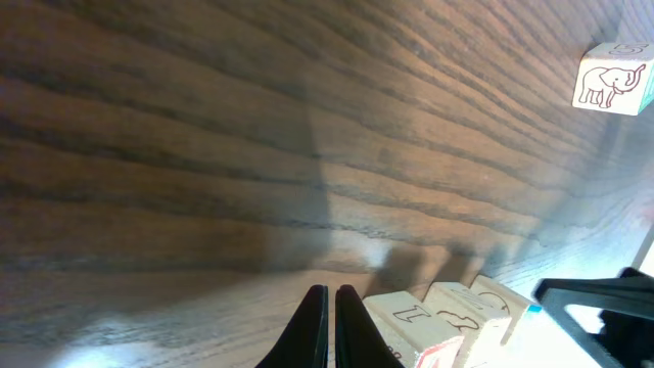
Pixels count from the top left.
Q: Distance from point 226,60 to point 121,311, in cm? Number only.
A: 6.1
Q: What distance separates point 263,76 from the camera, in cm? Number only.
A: 7.7
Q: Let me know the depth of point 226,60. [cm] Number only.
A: 7.1
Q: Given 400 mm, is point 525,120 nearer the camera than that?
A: Yes
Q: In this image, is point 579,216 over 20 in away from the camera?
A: No
